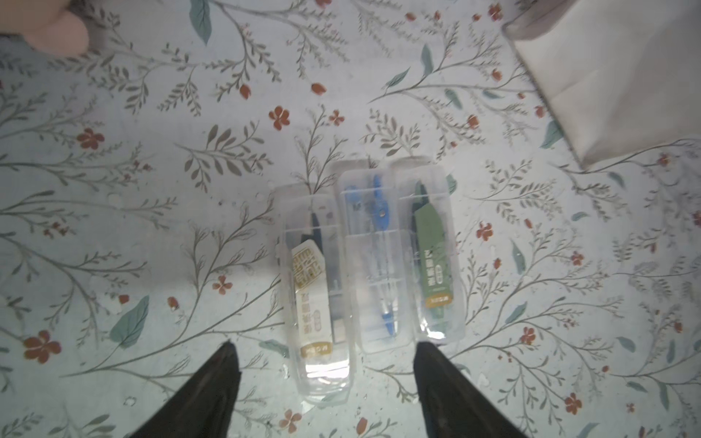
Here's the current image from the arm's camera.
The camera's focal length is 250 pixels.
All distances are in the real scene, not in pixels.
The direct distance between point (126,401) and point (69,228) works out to 11.2 centimeters.
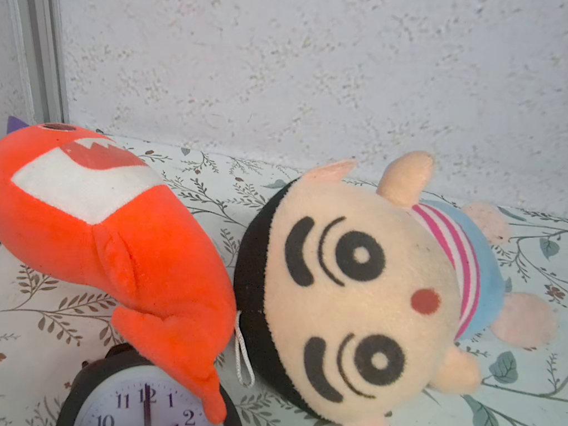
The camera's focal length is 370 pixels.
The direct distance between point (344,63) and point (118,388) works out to 36.4 centimeters.
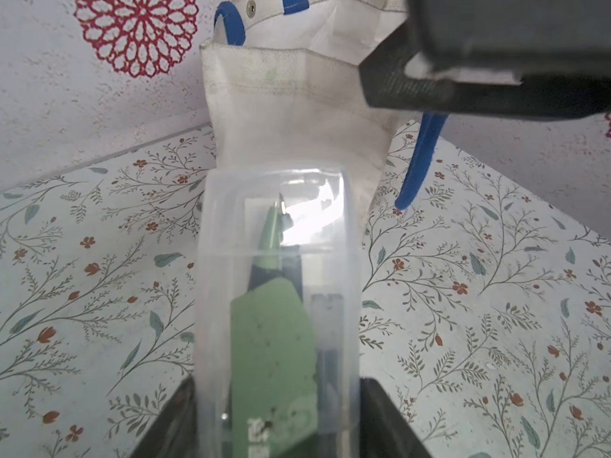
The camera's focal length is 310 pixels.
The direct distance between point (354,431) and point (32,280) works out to 39.5 centimeters.
